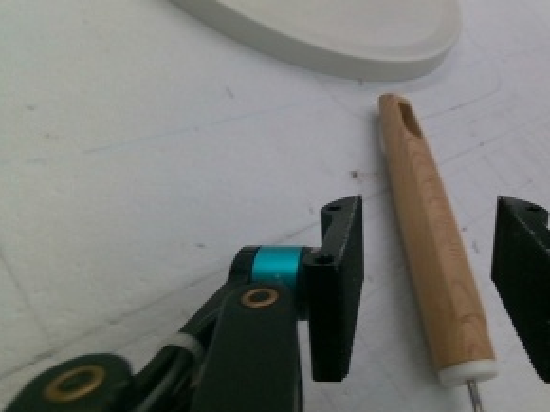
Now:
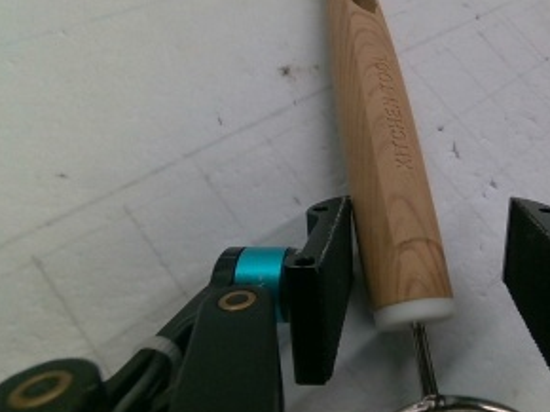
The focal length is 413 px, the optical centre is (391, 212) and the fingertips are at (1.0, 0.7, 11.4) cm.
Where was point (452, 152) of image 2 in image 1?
[473, 248]
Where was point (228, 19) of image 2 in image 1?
[312, 130]
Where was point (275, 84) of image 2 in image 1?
[348, 184]
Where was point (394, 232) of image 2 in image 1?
[457, 309]
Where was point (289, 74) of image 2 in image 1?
[357, 178]
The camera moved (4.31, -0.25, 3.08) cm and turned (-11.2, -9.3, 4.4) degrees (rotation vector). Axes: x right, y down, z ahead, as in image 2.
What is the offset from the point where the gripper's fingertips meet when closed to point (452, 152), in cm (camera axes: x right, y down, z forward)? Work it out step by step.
Same point in image 1: (473, 248)
Lens distortion: small
Without the rotation = (473, 248) rotated by (11.2, 9.3, -4.4) degrees = (546, 157)
Disparity in x = 546 − 452 = 94 px
Pixels from centre = 546 − 391 = 155 px
Depth = (focal length × move right − pixels from centre × move ahead) / disparity = (413 × 4.31 − 155 × 3.08) / 94 = (1780.03 − 477.4) / 94 = 1302.63 / 94 = 13.9 cm
Right of the camera = (x − centre x) × depth / focal length = (452 − 391) × 13.9 / 413 = 2.1 cm
Down from the camera = (y − centre y) × depth / focal length = (152 − 212) × 13.9 / 413 = -2.0 cm
Offset = (right, down, depth) − fingertips = (2.1, -2.0, 13.9) − (1.0, 0.7, 11.4) = (1.1, -2.7, 2.5) cm
Between the fingers? no
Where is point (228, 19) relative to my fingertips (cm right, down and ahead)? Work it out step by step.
Same point in image 1: (312, 130)
Lens distortion: small
Without the rotation = (312, 130) rotated by (11.2, 9.3, -4.4) degrees = (368, 48)
Disparity in x = 368 − 228 = 140 px
Pixels from centre = 368 − 391 = -23 px
Depth = (focal length × move right − pixels from centre × move ahead) / disparity = (413 × 4.31 − (-23) × 3.08) / 140 = (1780.03 − (-70.84)) / 140 = 1850.87 / 140 = 13.2 cm
Right of the camera = (x − centre x) × depth / focal length = (228 − 391) × 13.2 / 413 = -5.2 cm
Down from the camera = (y − centre y) × depth / focal length = (19 − 212) × 13.2 / 413 = -6.2 cm
Offset = (right, down, depth) − fingertips = (-5.2, -6.2, 13.2) − (1.0, 0.7, 11.4) = (-6.2, -6.9, 1.8) cm
Between the fingers? no
